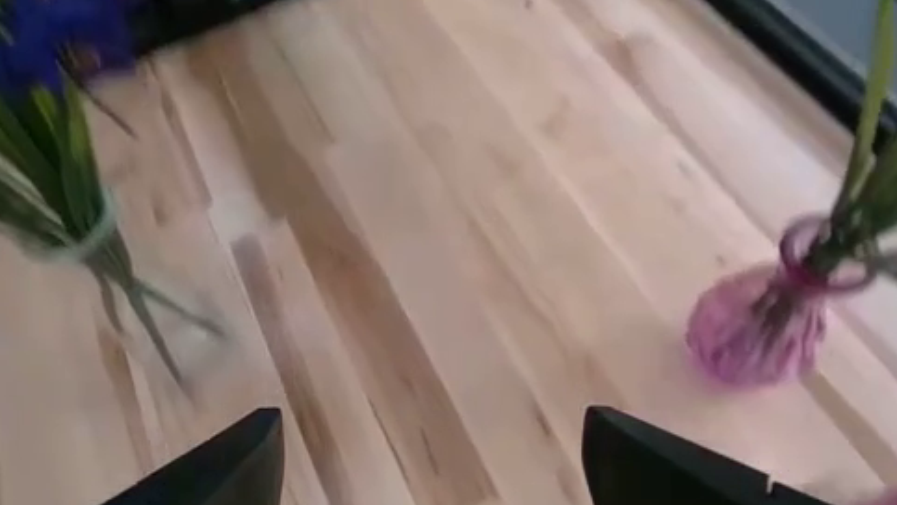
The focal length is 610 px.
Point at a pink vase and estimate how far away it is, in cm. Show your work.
Location: (758, 316)
Opposite edges: (745, 272), (814, 359)
Size in the image = √((814 - 745)² + (359 - 272)²) = 111 px
Real size ≈ 5.1 cm
Depth = focal length · real size / size in the image = 610 · 5.1 / 111 = 28.0 cm
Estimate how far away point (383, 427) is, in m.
0.351
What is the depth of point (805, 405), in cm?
32.7
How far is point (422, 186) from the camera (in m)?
0.421
